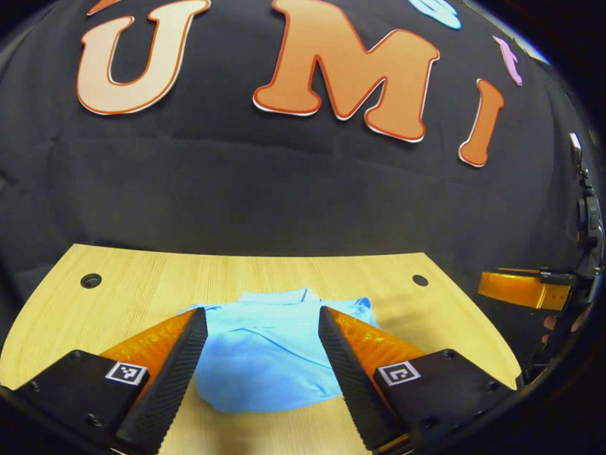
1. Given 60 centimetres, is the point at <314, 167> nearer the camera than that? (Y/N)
Y
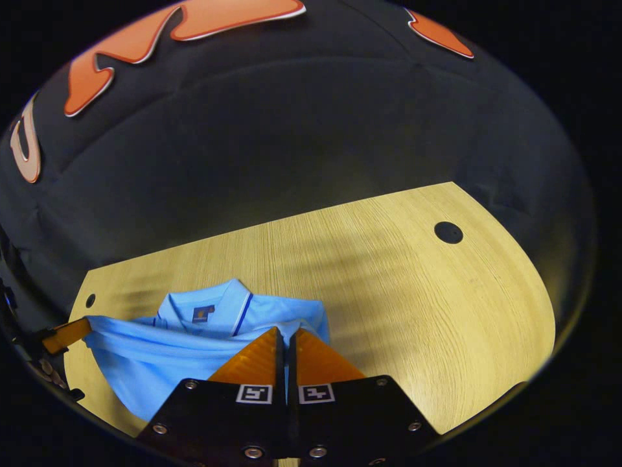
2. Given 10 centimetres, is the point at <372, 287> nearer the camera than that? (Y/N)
N
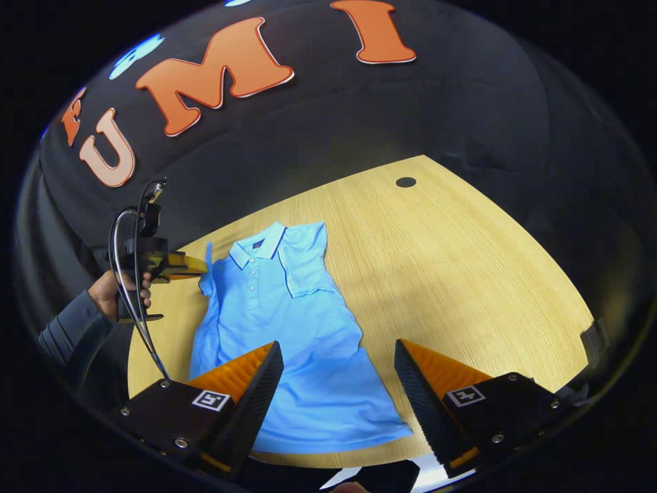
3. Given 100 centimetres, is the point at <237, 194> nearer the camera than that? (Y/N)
Y
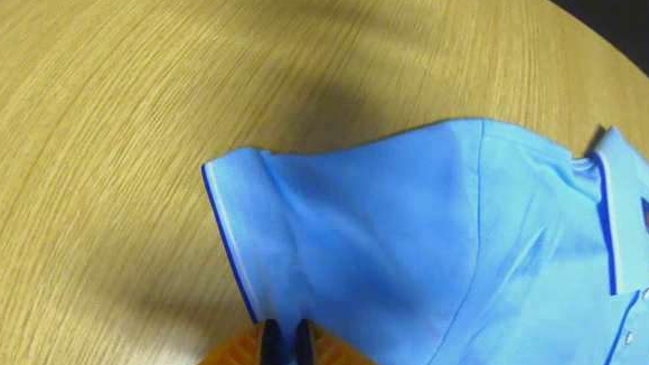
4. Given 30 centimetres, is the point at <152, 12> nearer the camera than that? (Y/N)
Y
